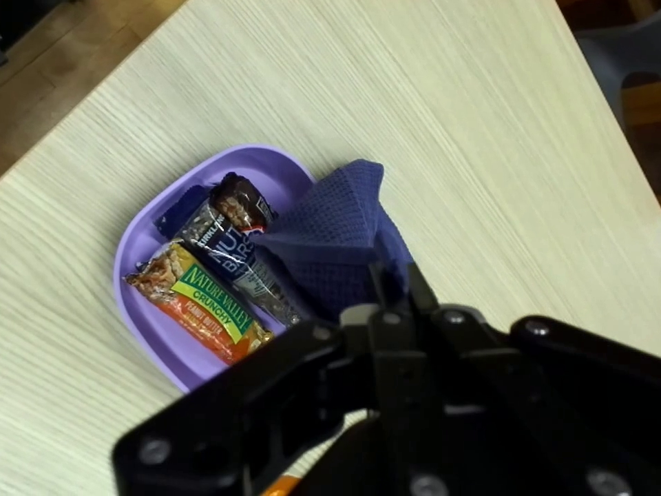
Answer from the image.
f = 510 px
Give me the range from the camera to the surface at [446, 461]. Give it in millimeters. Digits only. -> 76
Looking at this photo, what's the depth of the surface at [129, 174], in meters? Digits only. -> 0.352
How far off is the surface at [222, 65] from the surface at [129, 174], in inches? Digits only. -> 4.5
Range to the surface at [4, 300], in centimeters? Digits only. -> 31.1
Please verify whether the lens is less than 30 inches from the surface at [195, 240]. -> yes
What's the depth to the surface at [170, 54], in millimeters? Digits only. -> 366
